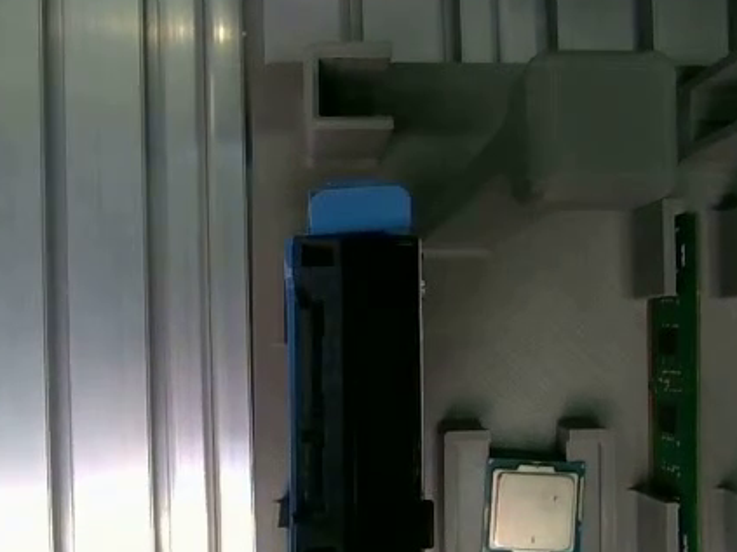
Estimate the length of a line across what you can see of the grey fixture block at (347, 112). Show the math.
Actual span ≈ 4.1 cm
Endpoints: (346, 44), (349, 161)
Span in the image = √((349 − 346)² + (161 − 44)²) = 117 px
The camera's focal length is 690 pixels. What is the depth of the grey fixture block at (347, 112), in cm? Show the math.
Depth = focal length × actual span / span in the image = 690 × 4.1 / 117 = 24.2 cm
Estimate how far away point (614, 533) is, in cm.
26.1
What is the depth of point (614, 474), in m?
0.262
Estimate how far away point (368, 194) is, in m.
0.122
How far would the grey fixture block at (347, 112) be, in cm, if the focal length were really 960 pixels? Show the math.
Depth = focal length × actual span / span in the image = 960 × 4.1 / 117 = 33.6 cm
